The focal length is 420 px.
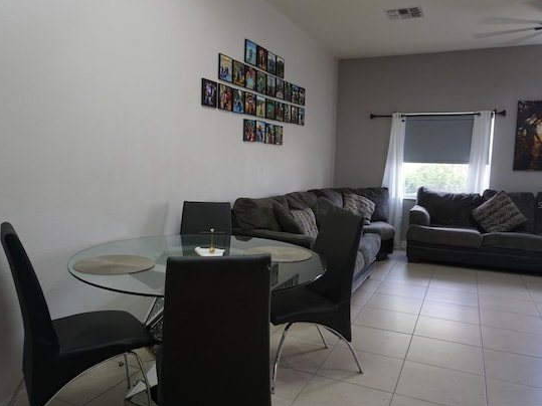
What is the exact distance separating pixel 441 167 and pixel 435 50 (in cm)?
161

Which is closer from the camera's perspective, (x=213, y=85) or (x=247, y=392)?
(x=247, y=392)

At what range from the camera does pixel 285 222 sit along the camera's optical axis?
12.1 feet

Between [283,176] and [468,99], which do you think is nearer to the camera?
[283,176]

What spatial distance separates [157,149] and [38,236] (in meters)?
1.03

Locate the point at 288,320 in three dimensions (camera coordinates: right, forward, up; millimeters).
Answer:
(90, 2279, -630)

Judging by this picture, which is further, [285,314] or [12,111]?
[285,314]

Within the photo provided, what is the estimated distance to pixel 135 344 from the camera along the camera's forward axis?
1.80 metres

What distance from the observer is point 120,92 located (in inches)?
99.2

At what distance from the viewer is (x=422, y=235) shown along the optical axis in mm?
5321

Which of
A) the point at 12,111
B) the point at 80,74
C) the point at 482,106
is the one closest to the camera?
the point at 12,111

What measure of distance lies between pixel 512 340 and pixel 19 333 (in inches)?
126

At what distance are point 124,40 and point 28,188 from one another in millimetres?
1079

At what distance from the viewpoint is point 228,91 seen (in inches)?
144

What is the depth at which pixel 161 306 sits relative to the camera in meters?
2.42

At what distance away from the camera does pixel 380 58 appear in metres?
6.34

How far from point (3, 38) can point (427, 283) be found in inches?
165

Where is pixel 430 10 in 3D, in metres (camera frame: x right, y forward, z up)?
(1.62, 4.39, 1.96)

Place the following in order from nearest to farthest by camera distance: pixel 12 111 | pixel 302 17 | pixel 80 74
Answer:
1. pixel 12 111
2. pixel 80 74
3. pixel 302 17

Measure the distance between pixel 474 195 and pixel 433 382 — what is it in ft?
12.6

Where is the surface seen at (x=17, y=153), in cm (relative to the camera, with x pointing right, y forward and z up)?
(-120, 196, 24)

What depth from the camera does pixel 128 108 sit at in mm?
2591

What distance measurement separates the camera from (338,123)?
6.66m
